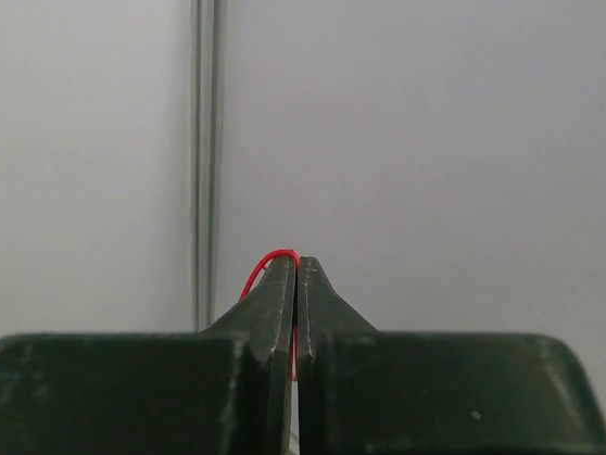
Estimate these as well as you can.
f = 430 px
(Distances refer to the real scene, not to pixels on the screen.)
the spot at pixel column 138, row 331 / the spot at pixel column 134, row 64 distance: 15.9 inches.
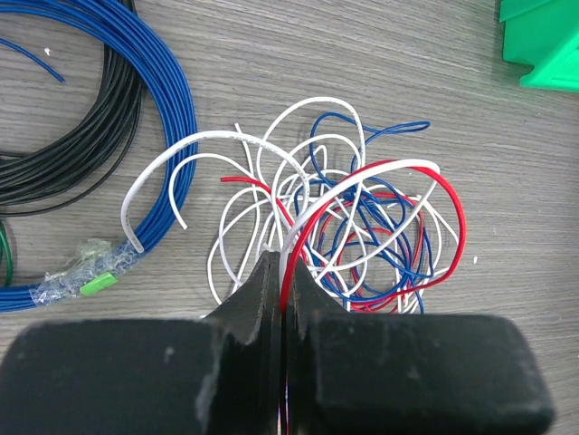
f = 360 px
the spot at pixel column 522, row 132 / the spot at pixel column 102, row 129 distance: 11.9 inches.
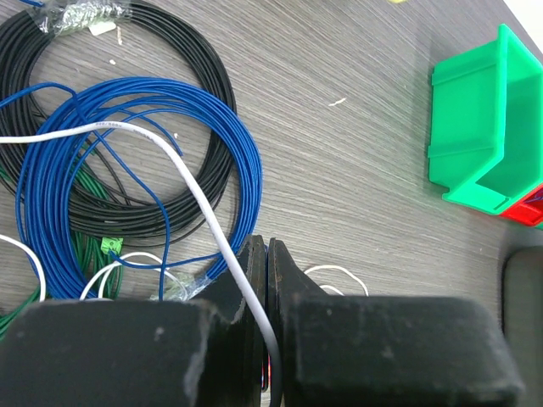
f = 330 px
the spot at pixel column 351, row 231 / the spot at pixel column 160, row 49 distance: 8.4 inches.
